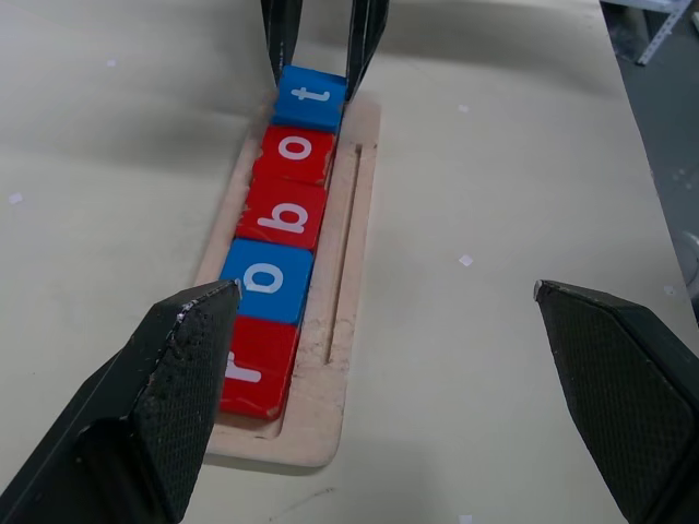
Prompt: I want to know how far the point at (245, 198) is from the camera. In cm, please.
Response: ~17.7 cm

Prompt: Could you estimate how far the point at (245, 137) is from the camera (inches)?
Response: ~7.7 in

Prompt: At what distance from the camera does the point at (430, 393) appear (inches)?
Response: ~5.6 in

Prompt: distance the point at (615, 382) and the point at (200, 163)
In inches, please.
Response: ~6.7 in

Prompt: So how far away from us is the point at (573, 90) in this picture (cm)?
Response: ~23.6 cm

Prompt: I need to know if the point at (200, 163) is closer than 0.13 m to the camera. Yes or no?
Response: no

